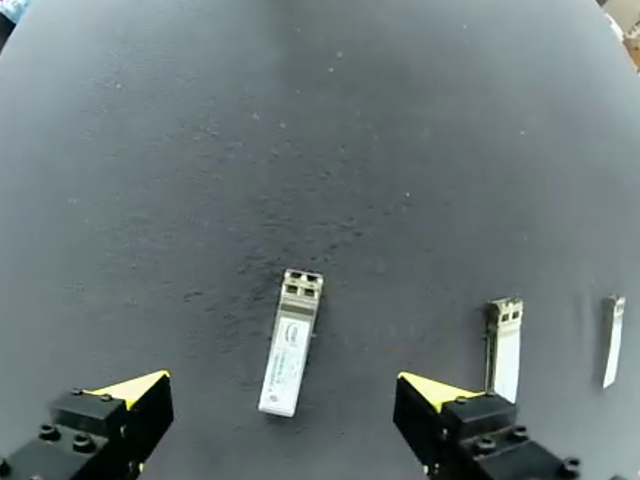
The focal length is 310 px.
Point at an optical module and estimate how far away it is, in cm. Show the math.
Location: (293, 343)
Edge pixels: (271, 339), (308, 347)
Span in the image = sqrt((308 - 271)^2 + (347 - 339)^2) = 38 px
Physical span: about 1.4 cm
Depth = focal length * physical span / span in the image = 310 * 1.4 / 38 = 11.4 cm
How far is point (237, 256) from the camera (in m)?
0.12
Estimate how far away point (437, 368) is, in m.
0.11
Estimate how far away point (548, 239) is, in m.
0.11
